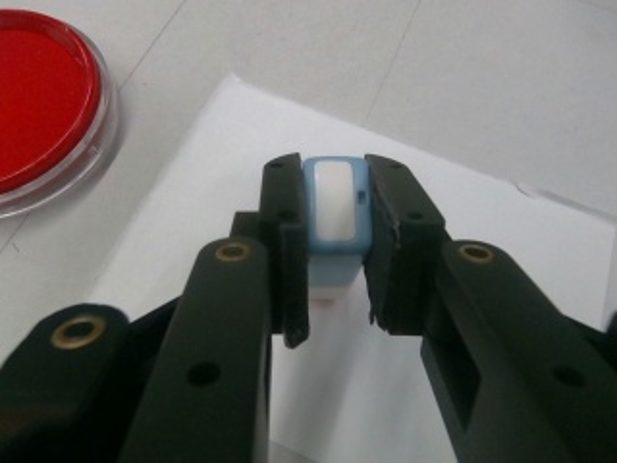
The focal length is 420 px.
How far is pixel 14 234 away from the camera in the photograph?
0.137 metres

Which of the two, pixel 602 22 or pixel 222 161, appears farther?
pixel 602 22

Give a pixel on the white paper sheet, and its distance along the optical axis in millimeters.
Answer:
(546, 245), 143 millimeters

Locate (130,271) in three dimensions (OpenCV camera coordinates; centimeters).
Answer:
(-5.8, 1.3, 13.4)

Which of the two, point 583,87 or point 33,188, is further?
point 583,87

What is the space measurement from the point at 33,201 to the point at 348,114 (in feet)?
0.372

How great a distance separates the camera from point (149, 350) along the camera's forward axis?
0.236 ft

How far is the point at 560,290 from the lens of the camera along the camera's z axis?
137mm

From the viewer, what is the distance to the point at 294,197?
0.095 meters

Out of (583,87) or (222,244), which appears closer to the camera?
(222,244)

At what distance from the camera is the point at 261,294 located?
6.9 centimetres

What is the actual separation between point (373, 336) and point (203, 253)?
0.231ft

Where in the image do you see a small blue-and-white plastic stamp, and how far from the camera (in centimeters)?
(336, 213), 10.2 centimeters

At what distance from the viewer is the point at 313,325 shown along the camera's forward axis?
0.130m

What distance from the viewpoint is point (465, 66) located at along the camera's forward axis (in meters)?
0.168

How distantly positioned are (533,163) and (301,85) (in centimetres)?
9.1

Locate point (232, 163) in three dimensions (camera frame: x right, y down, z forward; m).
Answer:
(-0.027, -0.024, 0.149)

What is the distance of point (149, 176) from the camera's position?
146mm
